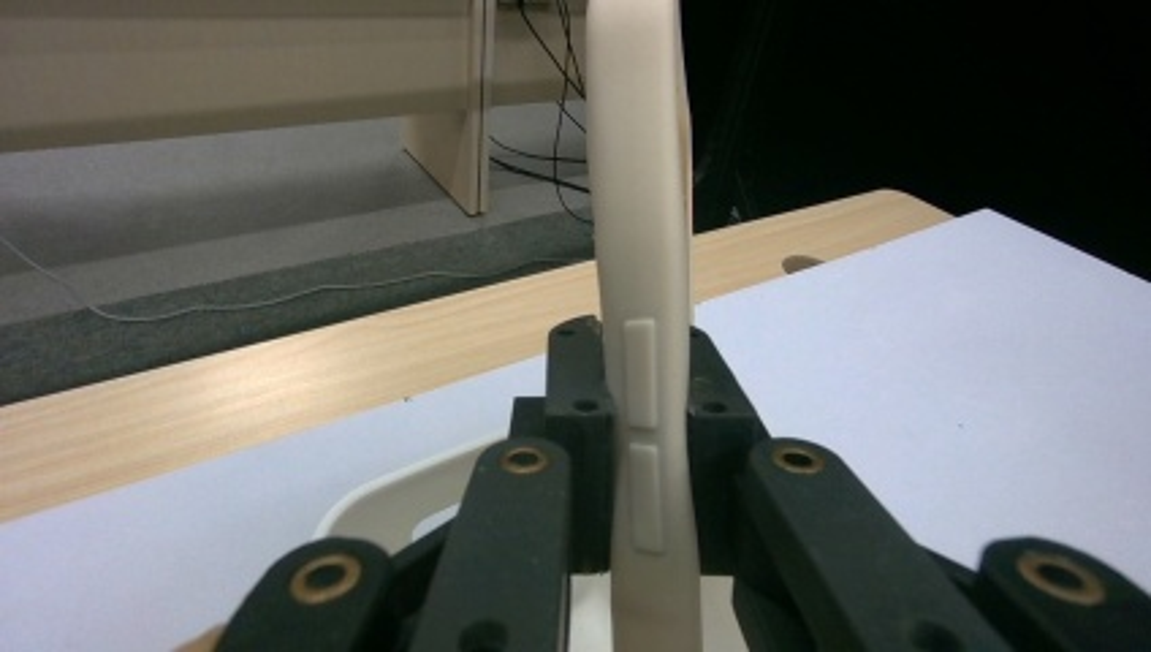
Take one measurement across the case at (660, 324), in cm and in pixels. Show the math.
True size ≈ 1.2 cm
Endpoints: (605, 326), (692, 324)
Size in the image = √((692 − 605)² + (326 − 324)²) = 87 px
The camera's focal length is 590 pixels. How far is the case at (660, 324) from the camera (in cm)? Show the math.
Depth = focal length × true size ÷ size in the image = 590 × 1.2 ÷ 87 = 8.1 cm
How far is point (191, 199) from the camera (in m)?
1.647
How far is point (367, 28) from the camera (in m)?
1.287
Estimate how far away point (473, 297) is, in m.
0.403
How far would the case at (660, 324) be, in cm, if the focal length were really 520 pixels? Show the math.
Depth = focal length × true size ÷ size in the image = 520 × 1.2 ÷ 87 = 7.2 cm
